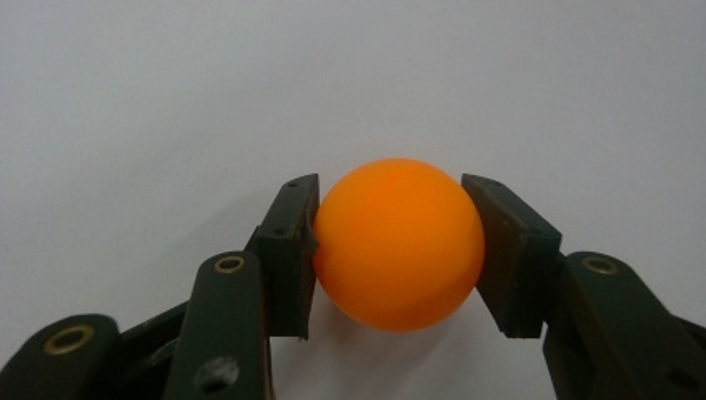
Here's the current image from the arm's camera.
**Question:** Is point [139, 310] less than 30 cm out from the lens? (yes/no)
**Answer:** yes

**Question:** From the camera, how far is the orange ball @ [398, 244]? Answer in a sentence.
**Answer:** The orange ball @ [398, 244] appears at a camera distance of 7.9 cm.

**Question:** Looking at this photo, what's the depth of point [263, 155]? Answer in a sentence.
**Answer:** The scene depth at point [263, 155] is 13.4 cm.

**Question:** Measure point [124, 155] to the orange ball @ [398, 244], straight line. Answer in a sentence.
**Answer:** Going straight from point [124, 155] to the orange ball @ [398, 244] covers 10.9 cm.

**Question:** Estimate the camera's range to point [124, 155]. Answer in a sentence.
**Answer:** The z-distance from the camera to point [124, 155] is 13.0 cm.

